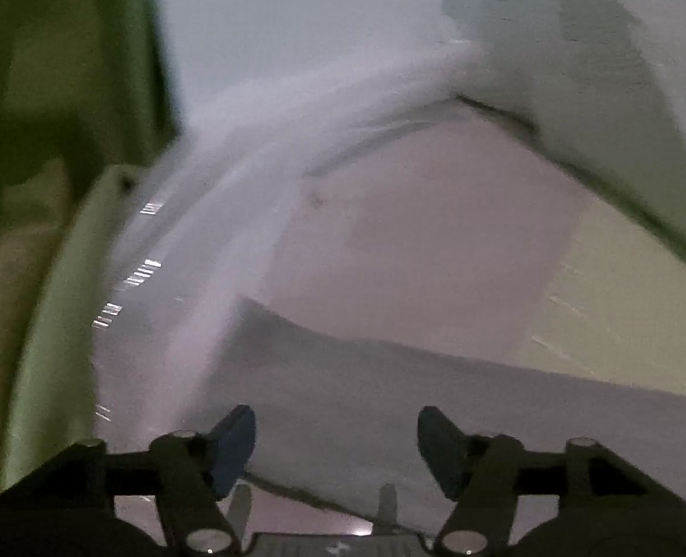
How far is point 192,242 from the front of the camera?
285 millimetres

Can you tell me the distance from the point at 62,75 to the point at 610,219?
1.615 feet

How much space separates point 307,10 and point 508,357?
1.190 ft

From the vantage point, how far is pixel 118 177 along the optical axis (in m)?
0.267

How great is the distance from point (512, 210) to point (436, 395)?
0.219 m

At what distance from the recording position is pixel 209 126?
1.041 feet

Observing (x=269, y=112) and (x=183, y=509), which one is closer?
(x=183, y=509)

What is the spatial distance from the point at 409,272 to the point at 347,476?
0.163 metres

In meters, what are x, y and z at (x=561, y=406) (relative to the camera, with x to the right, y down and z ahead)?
(0.143, 0.082, 0.247)

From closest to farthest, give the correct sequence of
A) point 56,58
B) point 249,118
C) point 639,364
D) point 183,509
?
point 183,509, point 56,58, point 639,364, point 249,118

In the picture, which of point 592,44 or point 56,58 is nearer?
point 56,58

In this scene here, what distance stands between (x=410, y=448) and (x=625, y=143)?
34.1 cm

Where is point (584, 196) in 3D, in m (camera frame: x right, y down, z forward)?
(0.258, -0.091, 0.408)

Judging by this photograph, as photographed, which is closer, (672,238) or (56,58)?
(56,58)

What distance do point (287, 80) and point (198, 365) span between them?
0.913 feet

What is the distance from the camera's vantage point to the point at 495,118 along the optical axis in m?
0.462

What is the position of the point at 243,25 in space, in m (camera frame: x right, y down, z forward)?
(-0.084, -0.219, 0.320)

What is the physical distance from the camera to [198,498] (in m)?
0.068

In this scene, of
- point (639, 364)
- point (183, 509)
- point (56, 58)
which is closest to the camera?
point (183, 509)

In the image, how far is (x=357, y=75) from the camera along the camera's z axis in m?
0.419

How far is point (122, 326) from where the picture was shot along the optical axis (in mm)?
236

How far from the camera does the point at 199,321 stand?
26.2cm

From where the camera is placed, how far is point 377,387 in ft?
0.787
